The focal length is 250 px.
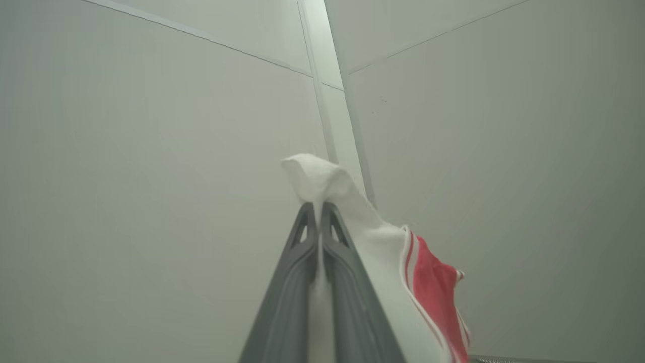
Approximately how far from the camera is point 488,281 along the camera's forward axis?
612 mm

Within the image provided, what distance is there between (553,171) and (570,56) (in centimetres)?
25.5

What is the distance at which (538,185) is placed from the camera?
1.844ft

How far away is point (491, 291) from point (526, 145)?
366 mm

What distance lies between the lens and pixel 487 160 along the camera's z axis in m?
0.608

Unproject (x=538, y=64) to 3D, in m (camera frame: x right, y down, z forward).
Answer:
(0.496, -0.293, 0.546)

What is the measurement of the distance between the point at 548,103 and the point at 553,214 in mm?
256

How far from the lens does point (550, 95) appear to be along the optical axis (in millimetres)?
541

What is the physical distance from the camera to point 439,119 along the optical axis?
2.148 feet

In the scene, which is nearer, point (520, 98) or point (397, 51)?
point (520, 98)

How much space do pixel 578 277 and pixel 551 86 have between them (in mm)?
438

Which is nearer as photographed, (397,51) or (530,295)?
(530,295)

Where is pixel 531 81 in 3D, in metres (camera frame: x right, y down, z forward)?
(0.484, -0.256, 0.556)

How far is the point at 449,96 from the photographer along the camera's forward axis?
2.098 ft

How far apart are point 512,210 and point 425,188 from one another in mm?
206

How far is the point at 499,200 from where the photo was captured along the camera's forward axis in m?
0.601

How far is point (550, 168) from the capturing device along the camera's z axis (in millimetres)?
550

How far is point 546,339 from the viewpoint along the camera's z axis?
55.8 cm

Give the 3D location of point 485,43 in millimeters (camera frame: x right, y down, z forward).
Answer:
(401, -366, 594)

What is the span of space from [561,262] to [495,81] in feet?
1.490

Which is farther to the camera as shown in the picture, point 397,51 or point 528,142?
point 397,51
